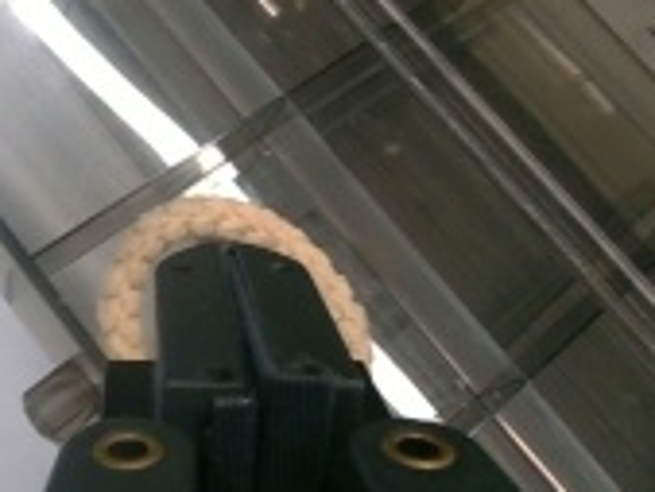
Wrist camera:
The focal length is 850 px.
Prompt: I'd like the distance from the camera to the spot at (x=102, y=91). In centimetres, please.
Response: 25.1 cm

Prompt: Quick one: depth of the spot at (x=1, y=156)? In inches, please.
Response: 9.1 in

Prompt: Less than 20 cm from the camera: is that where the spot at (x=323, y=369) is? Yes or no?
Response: yes

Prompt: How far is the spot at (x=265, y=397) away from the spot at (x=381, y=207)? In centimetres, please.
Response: 11.4 cm

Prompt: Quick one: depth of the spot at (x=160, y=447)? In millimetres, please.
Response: 68 mm

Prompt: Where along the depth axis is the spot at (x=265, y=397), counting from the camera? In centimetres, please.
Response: 7.8 cm

